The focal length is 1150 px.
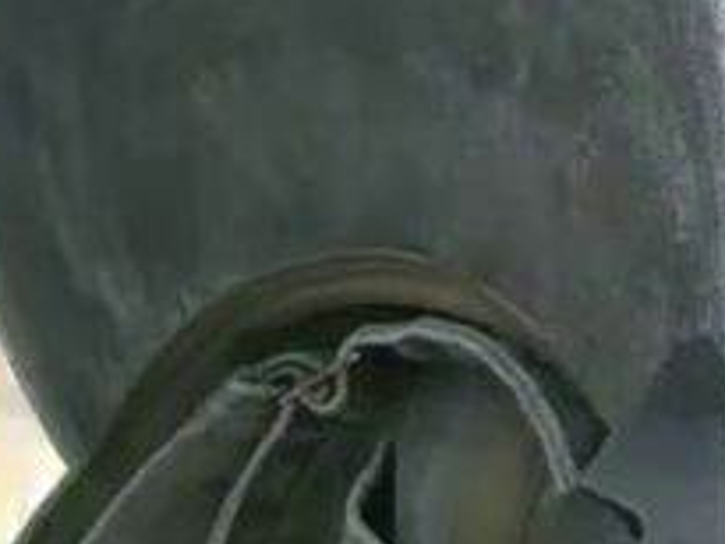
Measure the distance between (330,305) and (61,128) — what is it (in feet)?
0.144

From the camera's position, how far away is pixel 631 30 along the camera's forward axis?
0.414 ft

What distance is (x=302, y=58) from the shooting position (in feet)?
0.530

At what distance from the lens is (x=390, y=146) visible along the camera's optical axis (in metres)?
0.162

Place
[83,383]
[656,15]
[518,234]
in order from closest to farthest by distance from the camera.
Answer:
[656,15], [518,234], [83,383]

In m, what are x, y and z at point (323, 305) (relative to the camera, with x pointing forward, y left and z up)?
(0.169, 0.005, -0.005)

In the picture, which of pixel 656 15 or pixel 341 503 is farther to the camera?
pixel 341 503

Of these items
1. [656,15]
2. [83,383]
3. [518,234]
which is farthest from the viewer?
[83,383]

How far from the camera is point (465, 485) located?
0.157 m

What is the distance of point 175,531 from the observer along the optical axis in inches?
6.29

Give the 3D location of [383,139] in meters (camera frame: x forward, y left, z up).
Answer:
(0.162, -0.003, 0.018)

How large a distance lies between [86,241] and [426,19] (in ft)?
0.197

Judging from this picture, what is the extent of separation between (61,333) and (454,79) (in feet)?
0.224

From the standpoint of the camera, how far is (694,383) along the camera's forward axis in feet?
0.299

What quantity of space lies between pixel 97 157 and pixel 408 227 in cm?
4.4

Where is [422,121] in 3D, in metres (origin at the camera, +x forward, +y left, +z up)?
(0.158, -0.009, 0.021)

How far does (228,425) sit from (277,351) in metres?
0.014

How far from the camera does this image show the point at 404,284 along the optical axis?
0.167 m

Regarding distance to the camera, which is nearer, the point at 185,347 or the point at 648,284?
the point at 648,284

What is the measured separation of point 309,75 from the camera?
6.39 inches

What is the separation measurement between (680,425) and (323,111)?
9.2cm

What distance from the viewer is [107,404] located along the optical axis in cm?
18.0
